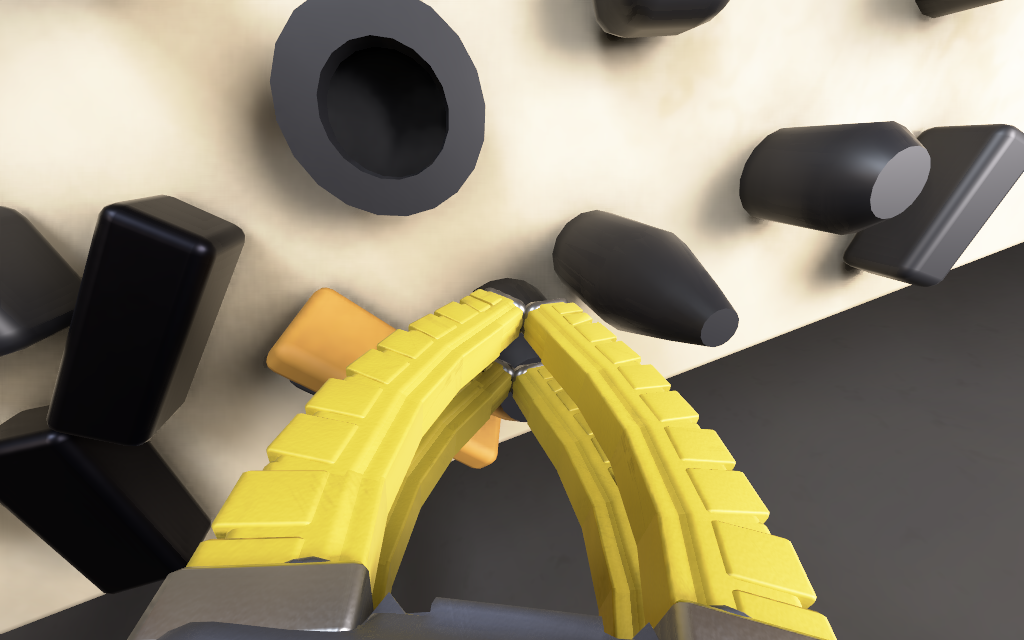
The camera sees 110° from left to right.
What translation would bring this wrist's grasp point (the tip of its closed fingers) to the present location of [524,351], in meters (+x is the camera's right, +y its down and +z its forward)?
(0.004, 0.007, 0.048)

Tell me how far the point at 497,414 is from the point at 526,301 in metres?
0.07

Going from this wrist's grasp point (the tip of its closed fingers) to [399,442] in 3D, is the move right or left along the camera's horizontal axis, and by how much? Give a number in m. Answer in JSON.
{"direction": "left", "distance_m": 0.025}

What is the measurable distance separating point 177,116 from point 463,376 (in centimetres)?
21.6

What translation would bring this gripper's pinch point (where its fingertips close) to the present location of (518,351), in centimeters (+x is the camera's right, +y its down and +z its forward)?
(0.1, 0.7, 4.8)

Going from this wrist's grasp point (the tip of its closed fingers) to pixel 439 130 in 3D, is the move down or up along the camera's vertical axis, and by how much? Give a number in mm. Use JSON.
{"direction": "up", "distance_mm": 121}

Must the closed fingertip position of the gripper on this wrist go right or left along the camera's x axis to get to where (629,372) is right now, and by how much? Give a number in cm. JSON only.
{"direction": "right", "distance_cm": 3.1}

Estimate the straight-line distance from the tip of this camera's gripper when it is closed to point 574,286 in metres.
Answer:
0.10

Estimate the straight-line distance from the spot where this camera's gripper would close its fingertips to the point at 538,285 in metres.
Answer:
0.13

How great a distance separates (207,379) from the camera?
0.808ft

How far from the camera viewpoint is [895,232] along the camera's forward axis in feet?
0.96

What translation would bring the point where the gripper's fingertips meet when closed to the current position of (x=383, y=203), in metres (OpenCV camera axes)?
(-0.069, -0.070, 0.039)

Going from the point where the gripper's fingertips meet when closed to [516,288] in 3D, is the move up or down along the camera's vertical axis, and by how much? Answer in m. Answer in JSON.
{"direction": "up", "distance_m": 0.032}

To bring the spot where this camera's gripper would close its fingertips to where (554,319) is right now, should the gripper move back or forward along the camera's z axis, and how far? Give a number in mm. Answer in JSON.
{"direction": "back", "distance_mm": 23}

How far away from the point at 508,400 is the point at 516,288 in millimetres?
80

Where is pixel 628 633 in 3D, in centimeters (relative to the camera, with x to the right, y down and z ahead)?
(2.4, 6.6, 7.6)

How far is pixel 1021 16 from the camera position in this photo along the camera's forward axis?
0.896ft

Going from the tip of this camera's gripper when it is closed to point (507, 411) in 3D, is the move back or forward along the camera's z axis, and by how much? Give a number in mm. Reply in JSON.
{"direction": "forward", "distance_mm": 57}

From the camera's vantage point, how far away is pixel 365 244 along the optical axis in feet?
0.77

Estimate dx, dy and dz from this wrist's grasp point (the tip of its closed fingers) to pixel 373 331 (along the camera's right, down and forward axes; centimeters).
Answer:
(-9.2, -0.3, 8.6)
